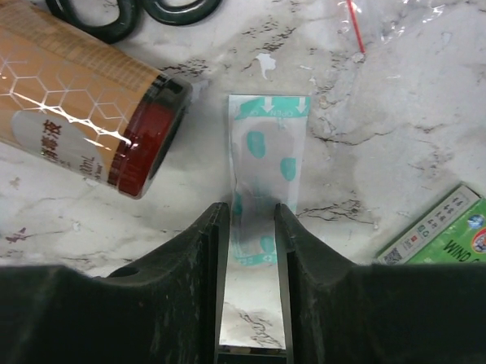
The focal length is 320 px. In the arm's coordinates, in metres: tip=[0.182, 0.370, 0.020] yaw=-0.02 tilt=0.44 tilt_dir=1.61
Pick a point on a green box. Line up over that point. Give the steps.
Green box: pixel (464, 230)
Where the gripper would land: (251, 207)
Offset right in the image ~ 0.093 m
Offset up in the image ~ -0.003 m
Image right, in the arm's axes = (cos(yaw), sin(yaw)) = (cos(-0.02), sin(-0.02)) = (1.000, -0.020)
Image up, in the arm's axes = (-sin(yaw), cos(yaw)) = (0.020, 1.000)
Move = offset right * image right + offset up * image up = 0.093 * (1.000, -0.020) + (-0.003) * (0.020, 1.000) = (0.093, -0.005) m
New position = tip + move = (0.182, 0.370) + (0.093, -0.005) = (0.275, 0.365) m
Length of the move = sqrt(0.093**2 + (-0.005)**2) = 0.093 m
Lined up before moving (within 0.02 m)? 0.093 >= 0.02, so no
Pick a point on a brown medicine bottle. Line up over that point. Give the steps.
Brown medicine bottle: pixel (84, 107)
Where the gripper would land: (251, 207)
Offset right in the image ~ -0.042 m
Offset up in the image ~ 0.060 m
Image right, in the arm's axes = (cos(yaw), sin(yaw)) = (cos(-0.02), sin(-0.02)) = (1.000, -0.020)
Image up, in the arm's axes = (-sin(yaw), cos(yaw)) = (0.020, 1.000)
Move = offset right * image right + offset up * image up = -0.042 * (1.000, -0.020) + 0.060 * (0.020, 1.000) = (-0.041, 0.061) m
New position = tip + move = (0.182, 0.370) + (-0.041, 0.061) = (0.141, 0.431) m
Length of the move = sqrt((-0.041)**2 + 0.061**2) = 0.073 m
Lined up before moving (within 0.02 m)? 0.073 >= 0.02, so no
